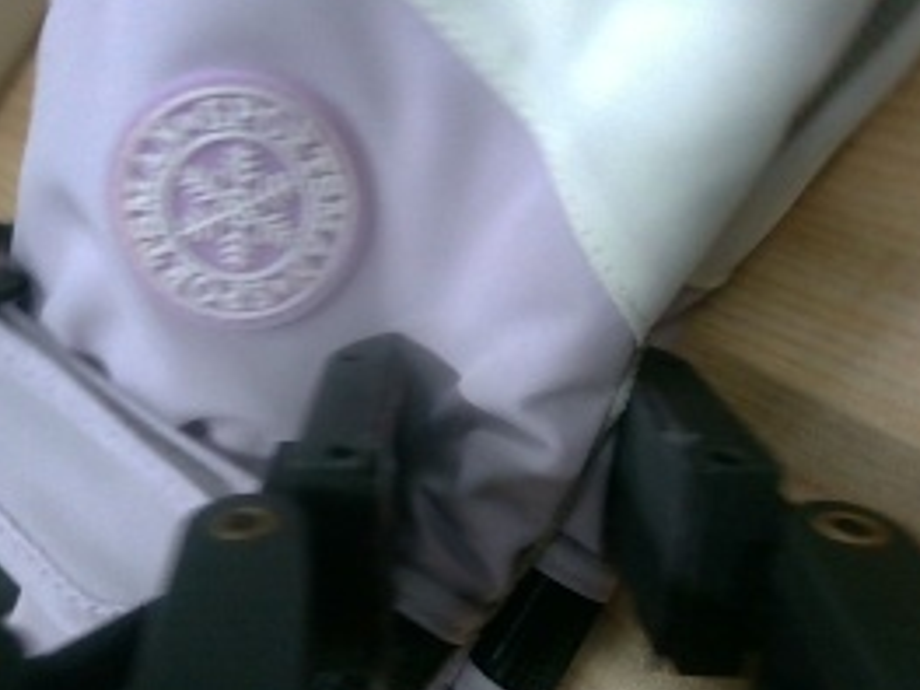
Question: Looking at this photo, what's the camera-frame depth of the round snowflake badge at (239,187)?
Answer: Roughly 9.5 centimetres.

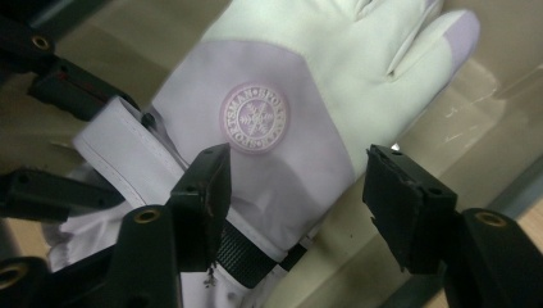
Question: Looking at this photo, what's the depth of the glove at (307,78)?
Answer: Roughly 12.0 centimetres.

